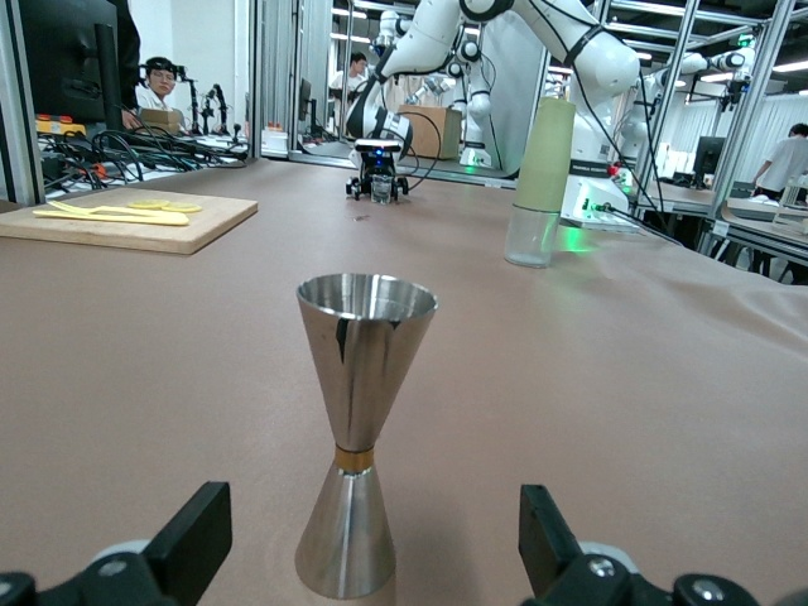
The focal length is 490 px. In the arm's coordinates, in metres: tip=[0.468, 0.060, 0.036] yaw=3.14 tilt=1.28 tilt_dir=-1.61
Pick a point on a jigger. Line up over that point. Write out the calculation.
Jigger: pixel (366, 322)
Going straight down, the gripper lands at: (377, 492)
Error right in the image ≈ -0.007 m
Error up in the image ≈ 0.004 m
Image right, in the arm's axes = (cos(yaw), sin(yaw)) = (cos(3.14), sin(3.14)) = (-1.000, 0.002)
Image up, in the arm's axes = (-sin(yaw), cos(yaw)) = (-0.002, -1.000)
Move = error right · image right + error up · image up = -0.007 · (-1.000, 0.002) + 0.004 · (-0.002, -1.000) = (0.007, -0.004) m
New position = tip + move = (0.468, 0.060) + (0.007, -0.004) = (0.475, 0.056) m
Length of the move = √(0.007² + (-0.004)²) = 0.008 m
Lined up to begin with (within 0.02 m)? 0.008 < 0.02, so yes
